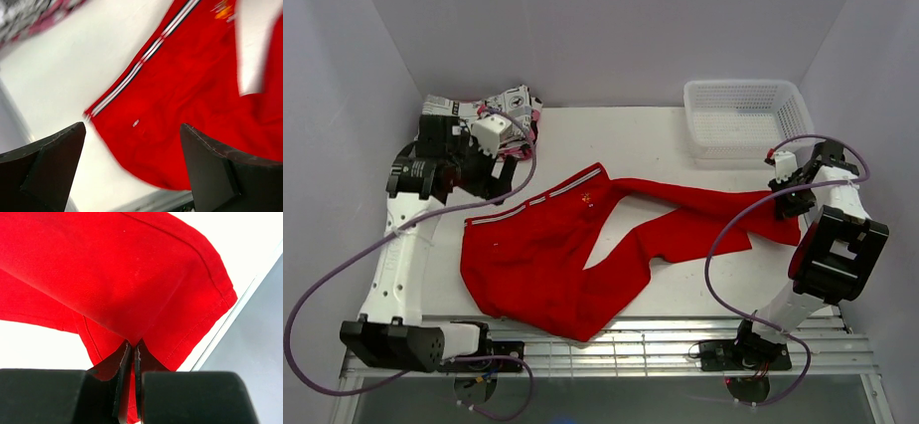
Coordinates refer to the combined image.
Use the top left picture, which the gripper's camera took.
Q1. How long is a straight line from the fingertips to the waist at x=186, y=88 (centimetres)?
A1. 22.7 centimetres from the fingertips.

